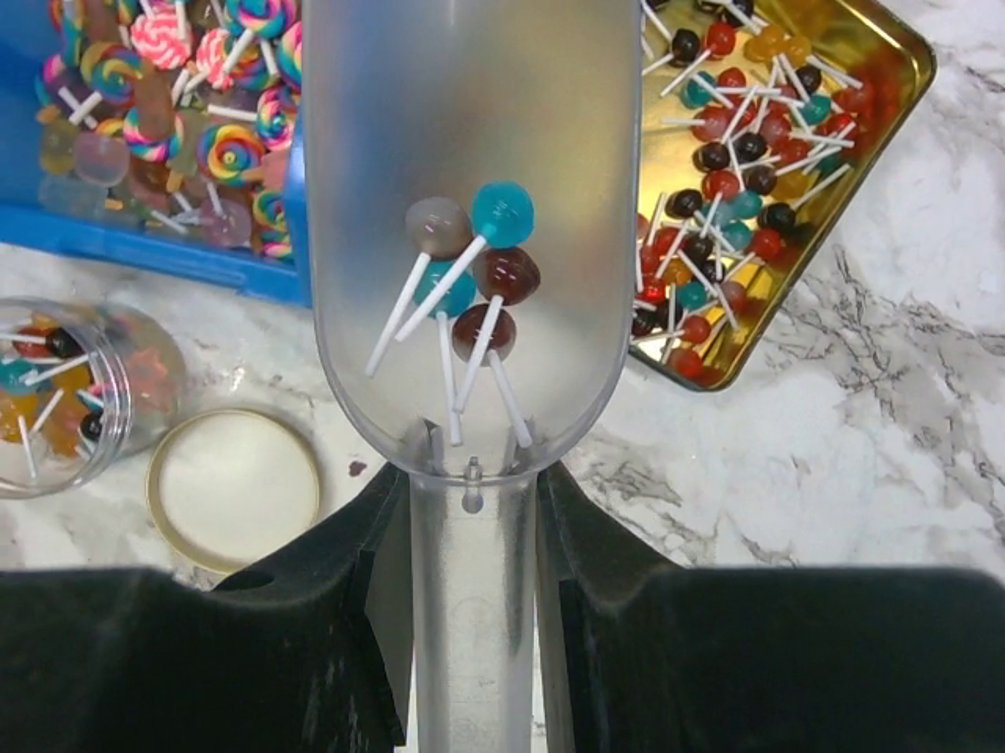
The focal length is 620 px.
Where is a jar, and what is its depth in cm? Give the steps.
Pixel: (91, 372)
Opposite edges: (92, 305), (92, 477)
Size in the image = 477 - 305 = 172 px
Physical size ≈ 7.9 cm
Depth = focal length * physical size / size in the image = 620 * 7.9 / 172 = 28.5 cm
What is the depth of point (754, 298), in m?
0.284
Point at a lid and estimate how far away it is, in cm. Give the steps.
Pixel: (231, 477)
Opposite edges: (155, 523), (308, 447)
Size in the image = sqrt((308 - 155)^2 + (523 - 447)^2) = 171 px
Physical size ≈ 9.0 cm
Depth = focal length * physical size / size in the image = 620 * 9.0 / 171 = 32.6 cm
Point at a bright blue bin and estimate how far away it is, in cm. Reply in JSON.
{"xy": [29, 38], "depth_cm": 23.7}
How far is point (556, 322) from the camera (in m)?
0.109
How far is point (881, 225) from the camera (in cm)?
31.2
